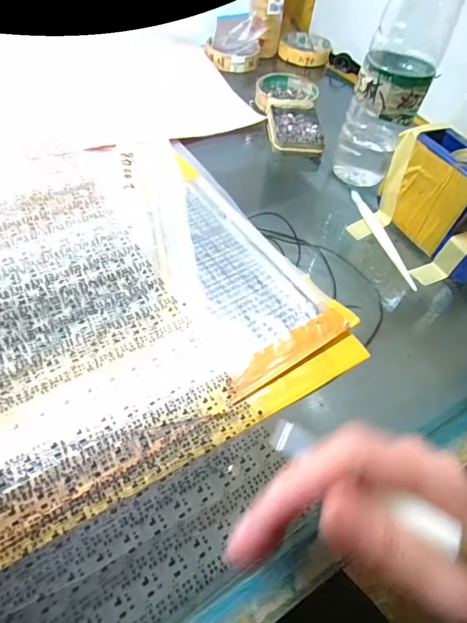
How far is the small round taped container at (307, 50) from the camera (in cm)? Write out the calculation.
Edge pixels: (278, 50), (331, 50)
Physical size ≈ 8.8 cm
Apparent size = 331 - 278 = 53 px
Focal length ≈ 380 px
Distance from the camera = focal length · physical size / apparent size = 380 · 8.8 / 53 = 63.1 cm
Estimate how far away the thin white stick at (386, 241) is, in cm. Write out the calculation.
Edge pixels: (351, 191), (416, 291)
Physical size ≈ 11.4 cm
Apparent size = √((416 - 351)² + (291 - 191)²) = 119 px
Distance from the camera = focal length · physical size / apparent size = 380 · 11.4 / 119 = 36.4 cm
